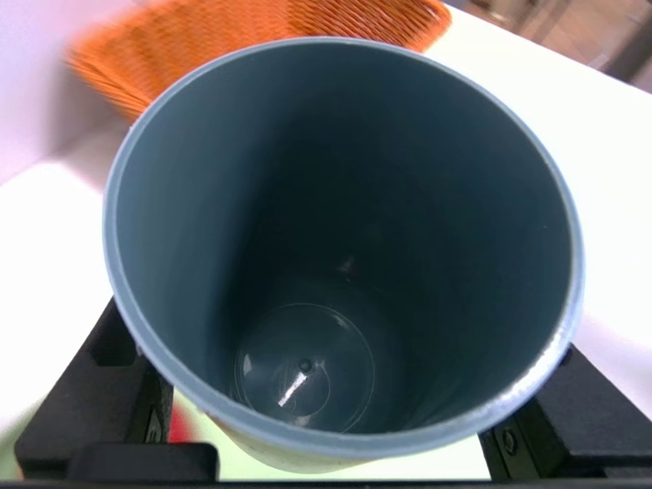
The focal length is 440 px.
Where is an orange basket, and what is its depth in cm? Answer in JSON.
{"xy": [221, 41], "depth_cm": 41.5}
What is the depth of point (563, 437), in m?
0.075
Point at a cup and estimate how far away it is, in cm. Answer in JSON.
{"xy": [343, 250], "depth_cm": 15.3}
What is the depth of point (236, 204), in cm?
12.8
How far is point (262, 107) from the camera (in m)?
0.107
